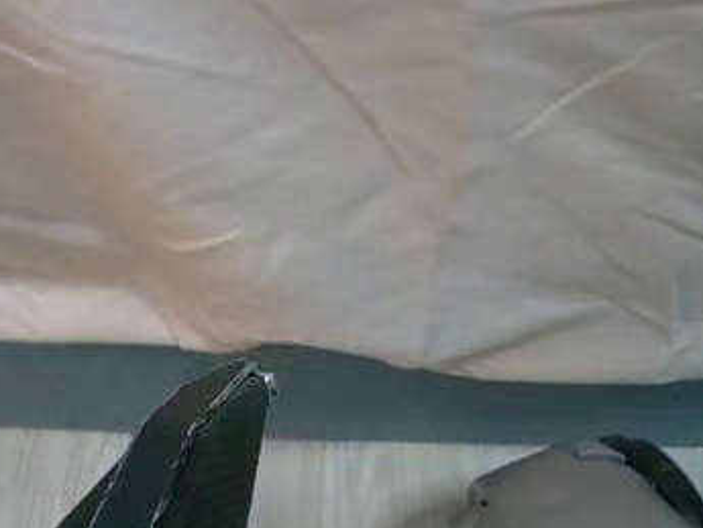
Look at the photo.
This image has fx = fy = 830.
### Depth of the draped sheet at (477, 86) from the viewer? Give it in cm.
About 22.8 cm from the camera.

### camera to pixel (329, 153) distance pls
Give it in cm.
Depth: 25.4 cm.

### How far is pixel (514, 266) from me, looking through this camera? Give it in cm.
It's 28.3 cm away.

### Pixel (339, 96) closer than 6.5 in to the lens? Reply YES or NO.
NO.

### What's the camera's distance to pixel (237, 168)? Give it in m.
Around 0.273 m.

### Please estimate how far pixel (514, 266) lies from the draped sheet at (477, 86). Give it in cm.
That's roughly 7.7 cm.

